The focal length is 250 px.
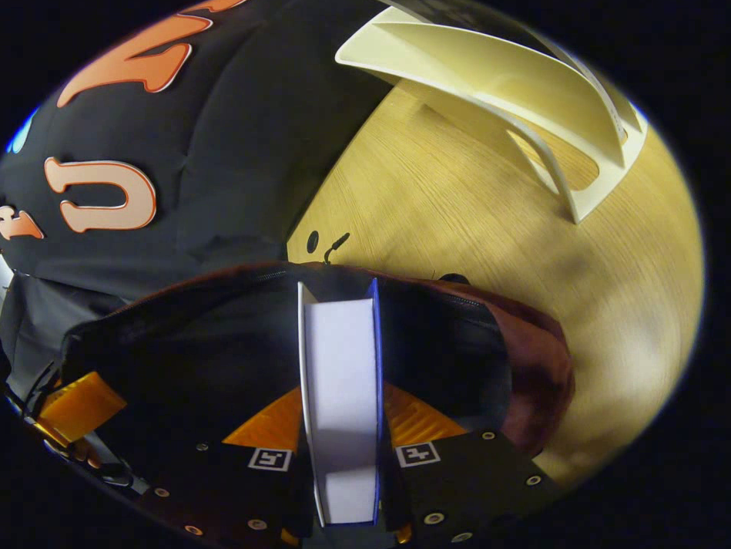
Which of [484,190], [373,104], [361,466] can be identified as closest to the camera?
[361,466]

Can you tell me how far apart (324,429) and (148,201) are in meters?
0.568

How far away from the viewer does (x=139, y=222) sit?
0.382 meters

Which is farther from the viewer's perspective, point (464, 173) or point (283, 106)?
point (283, 106)

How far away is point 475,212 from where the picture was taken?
0.242 m

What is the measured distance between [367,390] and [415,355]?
0.309 ft

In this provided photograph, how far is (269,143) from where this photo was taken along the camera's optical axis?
1.215ft

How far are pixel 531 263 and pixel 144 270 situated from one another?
0.873 m

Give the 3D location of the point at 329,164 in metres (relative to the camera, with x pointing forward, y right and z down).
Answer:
(0.487, -0.071, -0.272)

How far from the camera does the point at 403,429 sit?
0.085 meters

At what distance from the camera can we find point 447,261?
268 mm

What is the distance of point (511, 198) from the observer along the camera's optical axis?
20.7 centimetres

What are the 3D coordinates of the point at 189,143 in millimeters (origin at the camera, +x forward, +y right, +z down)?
(287, -293, -267)

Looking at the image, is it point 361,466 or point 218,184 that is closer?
point 361,466

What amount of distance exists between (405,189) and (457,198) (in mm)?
93

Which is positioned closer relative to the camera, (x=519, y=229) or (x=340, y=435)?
(x=340, y=435)

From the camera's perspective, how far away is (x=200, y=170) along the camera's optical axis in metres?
0.353

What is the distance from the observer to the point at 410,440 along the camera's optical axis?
0.248ft

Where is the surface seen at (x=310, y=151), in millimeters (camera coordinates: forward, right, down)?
(431, -102, -281)

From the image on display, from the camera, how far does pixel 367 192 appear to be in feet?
1.322

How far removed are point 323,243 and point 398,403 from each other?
0.438 metres

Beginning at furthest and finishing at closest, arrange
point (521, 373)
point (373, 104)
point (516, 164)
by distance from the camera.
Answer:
point (373, 104), point (516, 164), point (521, 373)

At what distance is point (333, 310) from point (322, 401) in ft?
0.161
